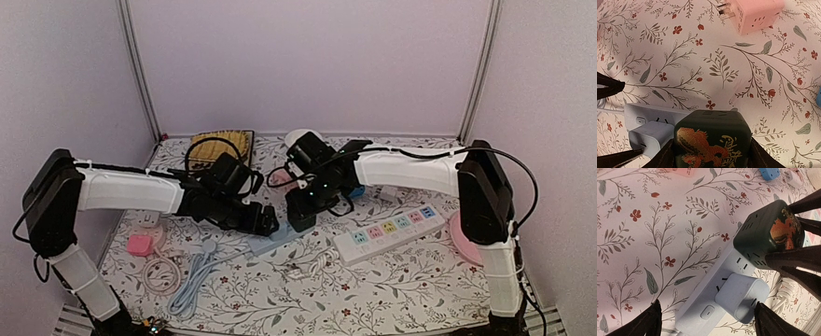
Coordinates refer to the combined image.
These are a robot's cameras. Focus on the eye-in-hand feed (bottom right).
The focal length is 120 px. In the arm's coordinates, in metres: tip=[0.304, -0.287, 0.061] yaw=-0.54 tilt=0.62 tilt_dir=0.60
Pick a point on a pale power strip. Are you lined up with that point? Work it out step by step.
Pale power strip: at (698, 305)
Where the gripper would land, going straight down: (700, 301)
Gap right in the picture: about -0.002 m
Gap up in the picture: about -0.005 m
Picture right, in the arm's axes = (cos(yaw), sin(yaw)) = (cos(-0.54), sin(-0.54)) = (0.858, -0.514)
Picture up, in the arm's axes = (-sin(yaw), cos(yaw)) = (0.514, 0.858)
Move = gap right * picture right + gap up * picture up = -0.002 * (0.858, -0.514) + (-0.005) * (0.514, 0.858) = (-0.004, -0.003) m
Goal = tip + move = (0.304, -0.287) + (-0.004, -0.003) = (0.300, -0.290) m
Distance to move = sqrt((-0.004)^2 + (-0.003)^2) = 0.005 m
Lined up (within 0.02 m)? 0.005 < 0.02, so yes
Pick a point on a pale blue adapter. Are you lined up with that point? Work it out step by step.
Pale blue adapter: at (742, 298)
Where the gripper would land, going straight down: (700, 301)
Gap right in the picture: about 0.026 m
Gap up in the picture: about 0.011 m
Picture right, in the arm's axes = (cos(yaw), sin(yaw)) = (cos(-0.54), sin(-0.54)) = (0.858, -0.514)
Picture up, in the arm's axes = (-sin(yaw), cos(yaw)) = (0.514, 0.858)
Move = gap right * picture right + gap up * picture up = 0.026 * (0.858, -0.514) + 0.011 * (0.514, 0.858) = (0.028, -0.004) m
Goal = tip + move = (0.304, -0.287) + (0.028, -0.004) = (0.332, -0.291) m
Distance to move = sqrt(0.028^2 + (-0.004)^2) = 0.028 m
Lined up (within 0.02 m)? 0.028 >= 0.02, so no
